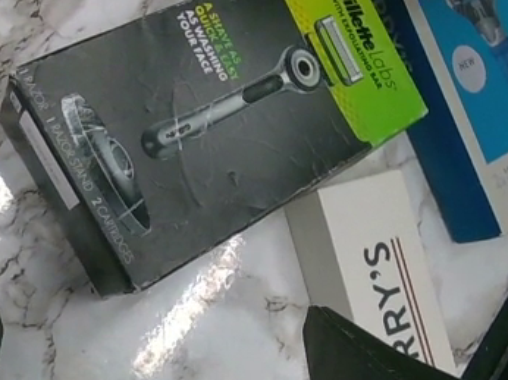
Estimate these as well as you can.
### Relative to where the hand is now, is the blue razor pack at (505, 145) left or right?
Should be right.

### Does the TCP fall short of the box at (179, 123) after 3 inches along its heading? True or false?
True.

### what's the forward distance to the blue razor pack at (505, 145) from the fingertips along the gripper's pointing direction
Close to 7.0 inches.

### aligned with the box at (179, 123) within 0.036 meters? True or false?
True.

